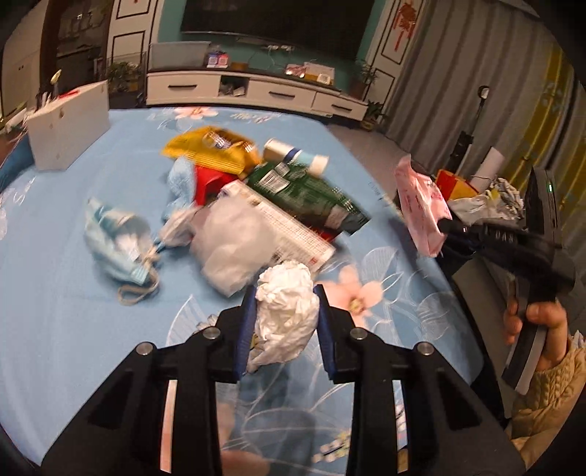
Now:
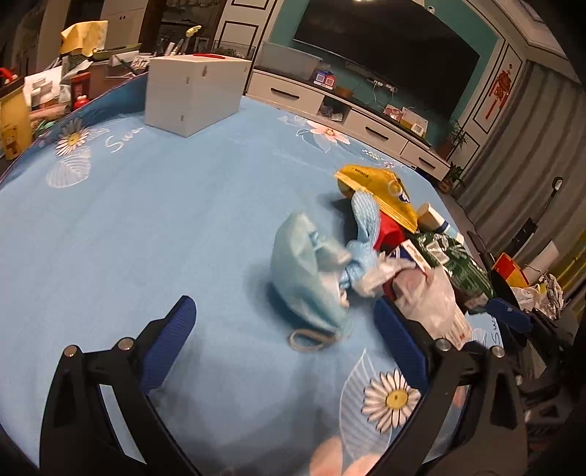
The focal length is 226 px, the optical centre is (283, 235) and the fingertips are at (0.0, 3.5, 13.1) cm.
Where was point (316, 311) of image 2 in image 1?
[115, 268]
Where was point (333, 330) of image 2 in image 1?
[129, 279]
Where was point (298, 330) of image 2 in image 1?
[121, 288]
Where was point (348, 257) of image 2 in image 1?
[129, 217]
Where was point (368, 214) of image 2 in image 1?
[179, 173]
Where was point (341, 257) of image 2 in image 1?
[121, 219]
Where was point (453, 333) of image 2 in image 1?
[300, 260]
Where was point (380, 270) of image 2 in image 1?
[173, 218]
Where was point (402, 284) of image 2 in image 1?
[195, 224]
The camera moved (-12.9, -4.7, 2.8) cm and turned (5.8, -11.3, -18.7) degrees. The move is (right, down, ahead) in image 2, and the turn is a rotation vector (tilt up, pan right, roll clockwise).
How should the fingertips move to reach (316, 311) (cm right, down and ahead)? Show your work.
Match in image 1: (115, 268)
Lens distortion: too large to triangulate
Depth: about 13.6 cm
Right of the camera: about 2.1 cm
Down from the camera: about 4.8 cm
From the fingertips = (right, down, depth) - fingertips = (2.1, 4.8, 13.6) - (0.0, 3.5, 13.1) = (2.1, 1.3, 0.5) cm
If I closed now, would that point be between the fingertips? maybe
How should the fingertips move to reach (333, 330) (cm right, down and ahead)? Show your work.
Match in image 1: (129, 279)
Lens distortion: too large to triangulate
Depth: about 13.3 cm
Right of the camera: about 3.2 cm
Down from the camera: about 6.0 cm
From the fingertips = (right, down, depth) - fingertips = (3.2, 6.0, 13.3) - (0.0, 3.5, 13.1) = (3.2, 2.5, 0.2) cm
If I closed now, would that point be between the fingertips? no
